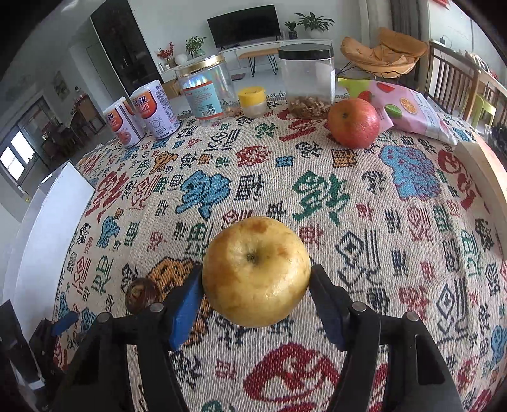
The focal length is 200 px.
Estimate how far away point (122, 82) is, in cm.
208.4
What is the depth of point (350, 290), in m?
0.14
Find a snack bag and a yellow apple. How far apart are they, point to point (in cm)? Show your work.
Snack bag: pixel (402, 107), depth ≈ 18.9 cm
Yellow apple: pixel (256, 265), depth ≈ 9.7 cm
Offset across the image ≈ 27.9 cm
Depth offset = 18.9 - 9.7 = 9.2 cm
Distance = √(offset across the image² + depth offset²) = √(27.9² + 9.2²) = 29.4 cm
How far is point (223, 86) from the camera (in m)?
0.27
